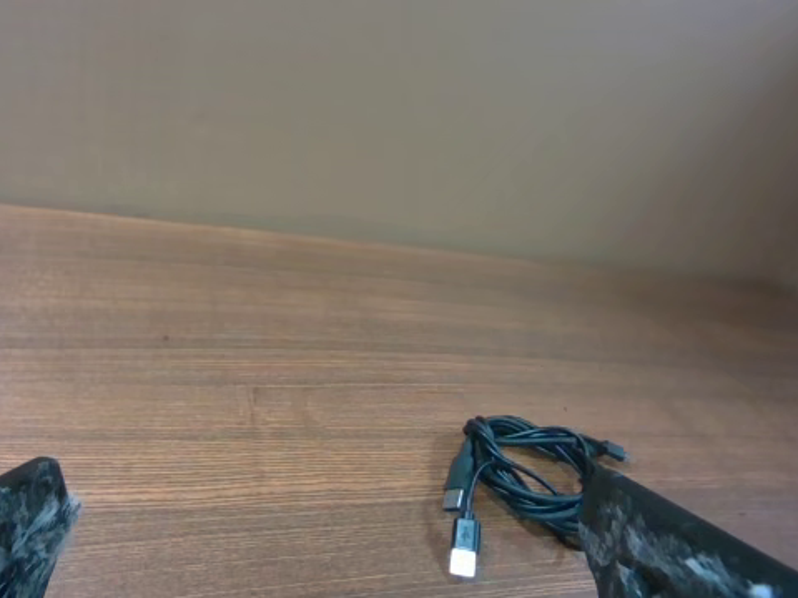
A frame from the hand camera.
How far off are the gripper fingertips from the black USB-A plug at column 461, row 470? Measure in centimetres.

26 centimetres

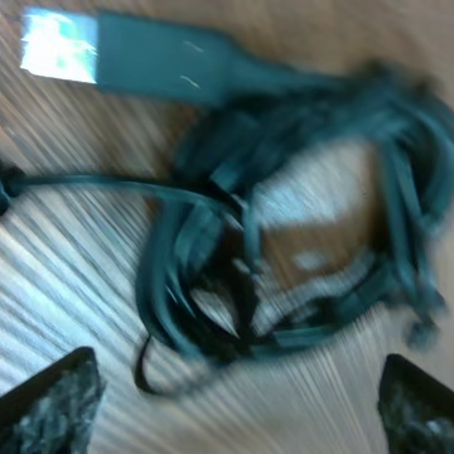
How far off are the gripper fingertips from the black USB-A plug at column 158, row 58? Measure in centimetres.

7 centimetres

